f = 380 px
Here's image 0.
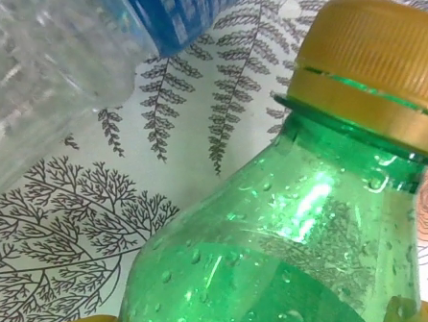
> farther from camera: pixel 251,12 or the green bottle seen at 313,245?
Looks like pixel 251,12.
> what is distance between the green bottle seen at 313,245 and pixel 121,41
That's roughly 8.1 cm.
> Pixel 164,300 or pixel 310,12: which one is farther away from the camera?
I think pixel 310,12.
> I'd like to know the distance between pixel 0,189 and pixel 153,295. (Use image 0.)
Just about 7.2 cm.
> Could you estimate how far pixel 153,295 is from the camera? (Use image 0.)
Its depth is about 6.1 cm.
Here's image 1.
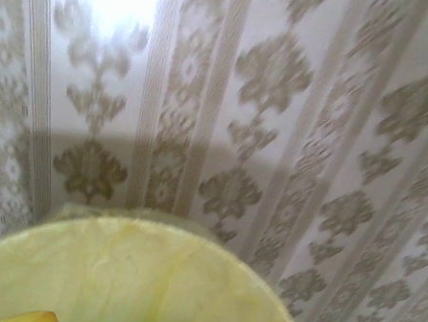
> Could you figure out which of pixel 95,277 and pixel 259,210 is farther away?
The farther one is pixel 259,210.
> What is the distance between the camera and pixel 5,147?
Around 35.3 cm.
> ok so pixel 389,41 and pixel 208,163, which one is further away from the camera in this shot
Pixel 208,163, I'd say.
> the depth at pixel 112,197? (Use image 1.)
Roughly 39.2 cm.
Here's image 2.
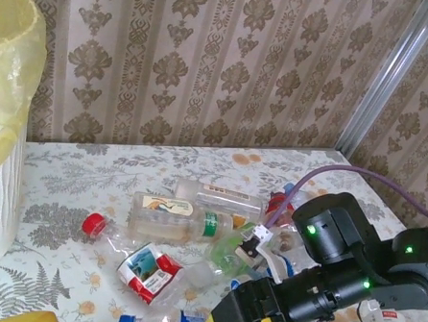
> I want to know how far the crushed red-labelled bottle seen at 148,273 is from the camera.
It's 49.2 cm away.
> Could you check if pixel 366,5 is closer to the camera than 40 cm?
No
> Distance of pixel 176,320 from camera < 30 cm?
No
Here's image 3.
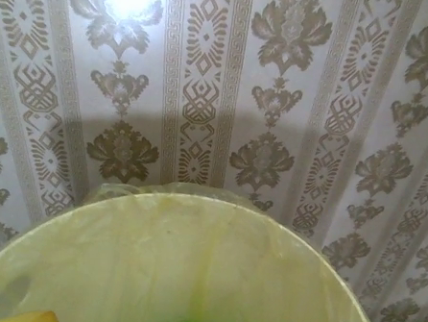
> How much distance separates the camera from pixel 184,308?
Depth: 38.7 cm.
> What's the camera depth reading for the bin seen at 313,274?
The camera is 28.3 cm from the bin seen at 313,274.
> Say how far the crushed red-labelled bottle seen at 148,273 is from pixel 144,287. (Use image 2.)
They're about 2.1 cm apart.
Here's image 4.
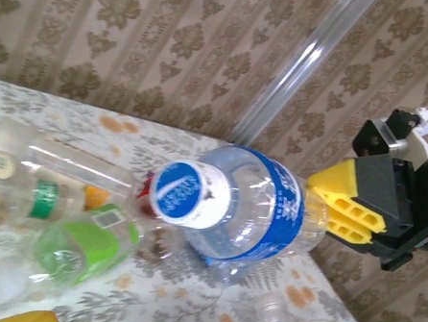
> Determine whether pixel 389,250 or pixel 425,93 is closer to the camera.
pixel 389,250
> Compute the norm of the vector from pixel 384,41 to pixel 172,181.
It comes to 72.2 cm.
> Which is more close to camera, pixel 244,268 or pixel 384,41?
That's pixel 244,268.
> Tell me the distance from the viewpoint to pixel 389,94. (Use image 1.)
Depth: 33.9 cm.
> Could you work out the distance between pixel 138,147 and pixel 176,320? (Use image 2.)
I'd say 40.4 cm.
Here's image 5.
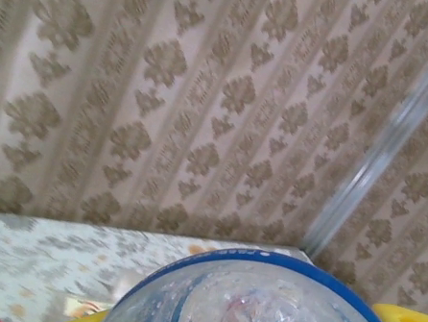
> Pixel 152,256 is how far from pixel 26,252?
It's about 19.6 cm.
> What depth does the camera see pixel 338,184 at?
89.8 cm from the camera.
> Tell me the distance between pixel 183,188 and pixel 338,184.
Somewhere around 41.2 cm.
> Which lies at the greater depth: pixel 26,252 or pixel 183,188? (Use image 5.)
Farther: pixel 183,188
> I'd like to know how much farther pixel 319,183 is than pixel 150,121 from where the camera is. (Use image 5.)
Around 26.3 cm, I think.
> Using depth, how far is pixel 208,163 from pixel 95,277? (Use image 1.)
About 14.9 cm, straight-line.
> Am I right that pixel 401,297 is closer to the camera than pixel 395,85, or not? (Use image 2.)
Yes
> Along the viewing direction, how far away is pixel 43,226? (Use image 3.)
It's about 28.0 cm away.
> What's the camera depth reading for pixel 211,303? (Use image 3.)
Roughly 37.6 cm from the viewpoint.
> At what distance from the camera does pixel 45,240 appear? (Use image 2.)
53.1 cm, roughly.
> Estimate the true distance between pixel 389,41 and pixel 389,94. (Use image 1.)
Straight line: 5.1 cm.
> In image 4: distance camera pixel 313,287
63.7 cm from the camera.
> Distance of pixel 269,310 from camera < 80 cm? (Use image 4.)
Yes
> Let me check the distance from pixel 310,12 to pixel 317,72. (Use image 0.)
Somewhere around 6.6 cm.
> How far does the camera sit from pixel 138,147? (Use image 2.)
Estimated at 76.5 cm.
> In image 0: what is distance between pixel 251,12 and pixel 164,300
It's about 8.8 cm.
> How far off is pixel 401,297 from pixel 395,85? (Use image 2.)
Around 72.9 cm, point to point.
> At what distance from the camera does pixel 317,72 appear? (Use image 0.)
It's roughly 6.1 cm from the lens.
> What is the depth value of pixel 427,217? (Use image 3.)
It's about 45.4 cm away.
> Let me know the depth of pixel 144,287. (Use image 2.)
47.5 cm or so.
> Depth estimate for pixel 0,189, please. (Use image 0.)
The depth is 11.0 cm.
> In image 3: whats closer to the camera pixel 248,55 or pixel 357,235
Pretty sure it's pixel 248,55.
